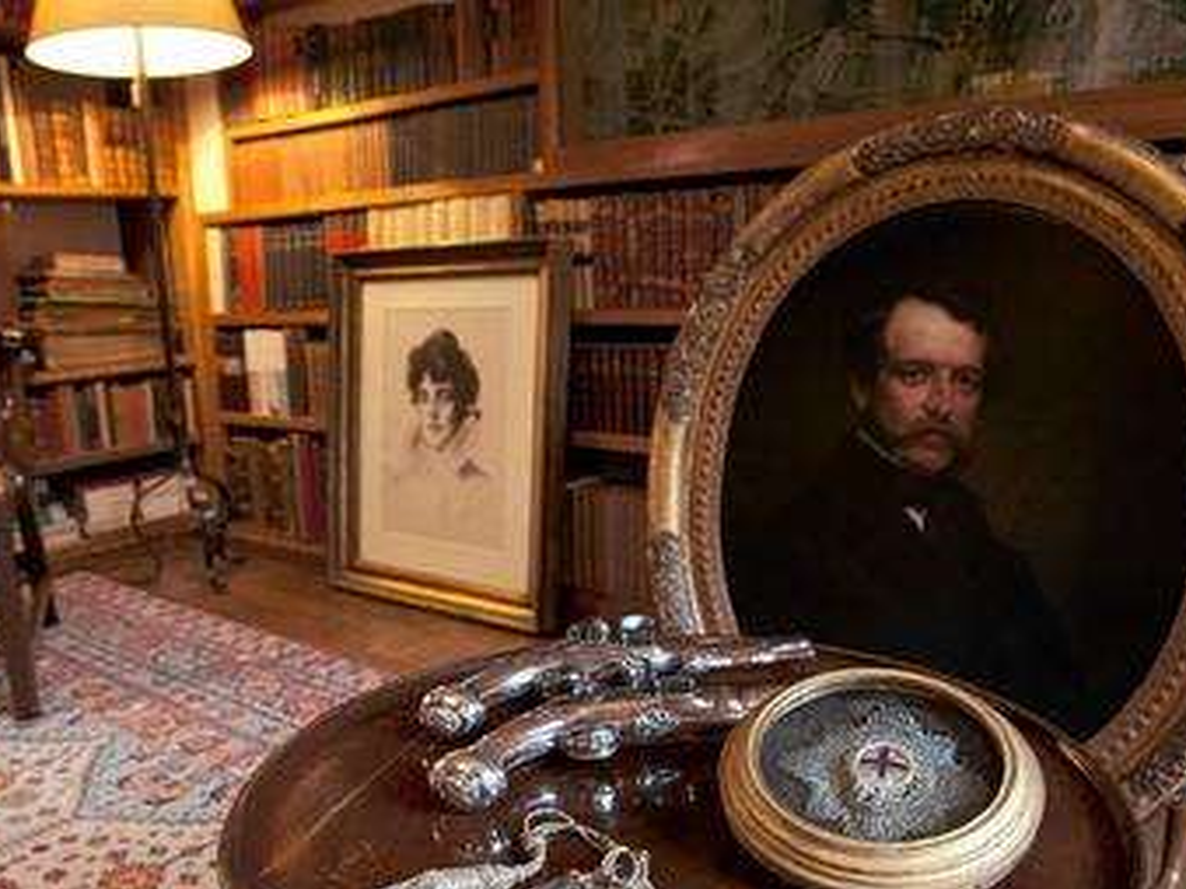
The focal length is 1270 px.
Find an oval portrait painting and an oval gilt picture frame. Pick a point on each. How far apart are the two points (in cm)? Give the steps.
Oval portrait painting: at (967, 460), depth: about 122.5 cm
Oval gilt picture frame: at (1026, 439), depth: about 118.5 cm
Offset across the image: about 4.6 cm
Depth offset = 122.5 - 118.5 = 4.0 cm
Total distance = sqrt(offset across the image^2 + depth offset^2) = sqrt(4.6^2 + 4.0^2) = 6.1 cm
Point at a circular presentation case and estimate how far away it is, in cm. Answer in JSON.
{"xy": [883, 789], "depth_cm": 71.0}
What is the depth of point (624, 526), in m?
1.731
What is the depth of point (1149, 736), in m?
1.079
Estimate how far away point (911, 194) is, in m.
1.221
